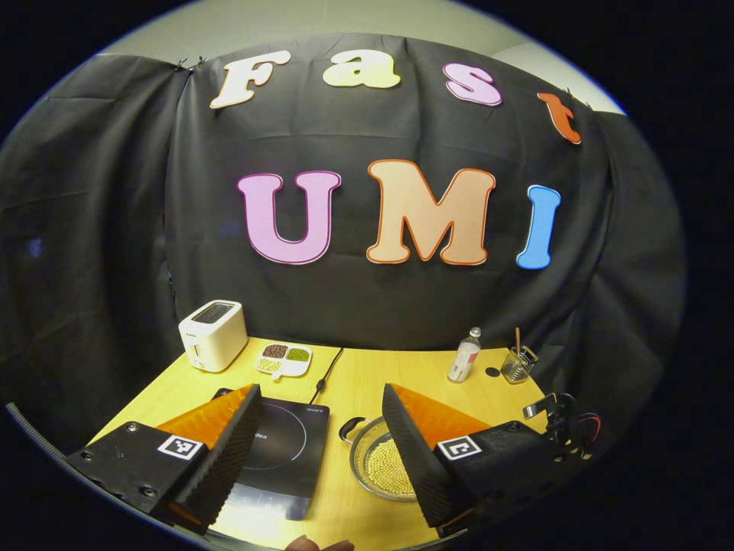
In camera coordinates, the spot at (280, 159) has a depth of 21.5 inches.
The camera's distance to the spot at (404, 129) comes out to 20.7 inches.
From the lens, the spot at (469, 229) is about 24.0 inches away.
